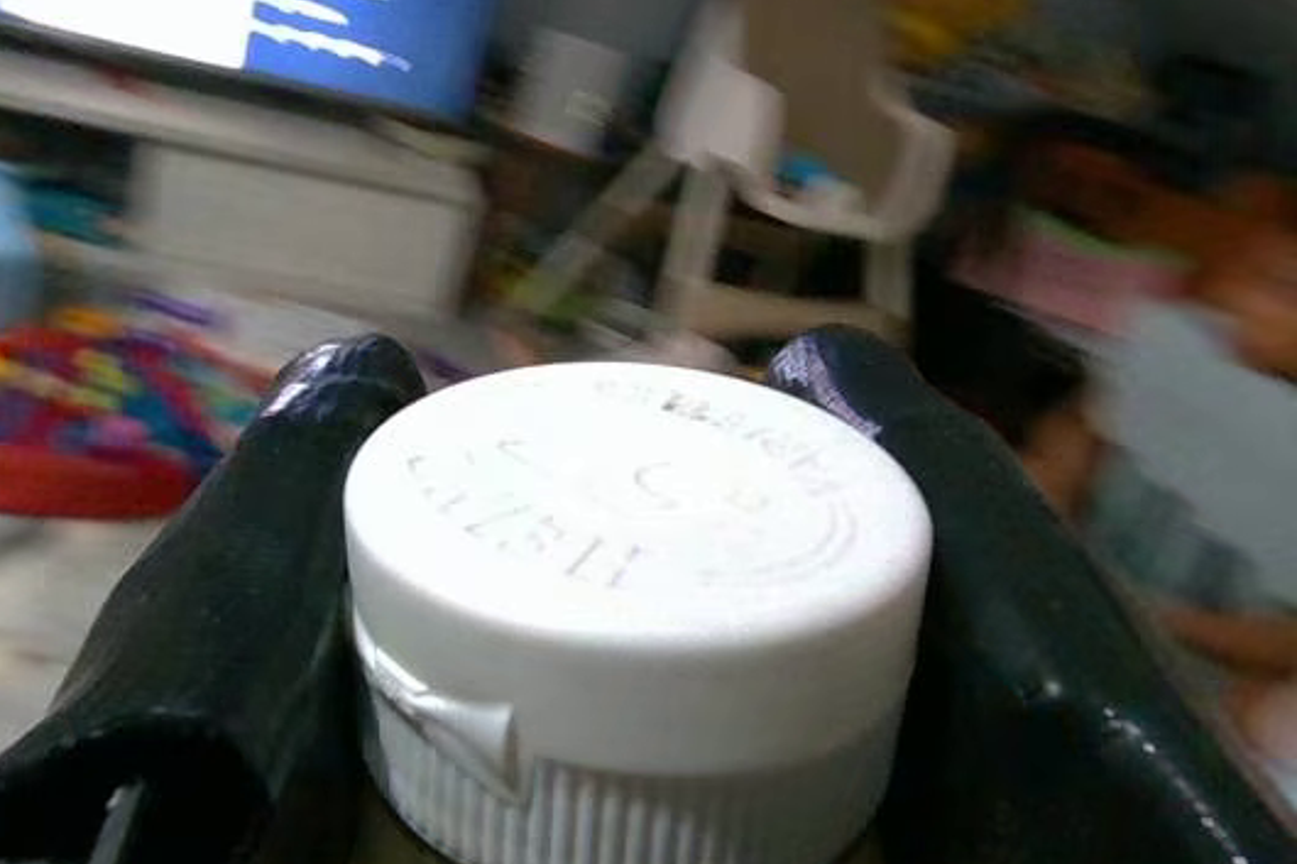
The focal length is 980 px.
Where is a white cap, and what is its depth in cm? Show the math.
Pixel: (637, 578)
Edge pixels: (358, 637), (914, 637)
Apparent size = 914 − 358 = 556 px
Real size ≈ 3.3 cm
Distance from the camera = focal length × real size / apparent size = 980 × 3.3 / 556 = 5.8 cm
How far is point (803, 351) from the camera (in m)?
0.094
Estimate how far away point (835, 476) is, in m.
0.063
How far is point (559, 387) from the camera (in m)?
0.073
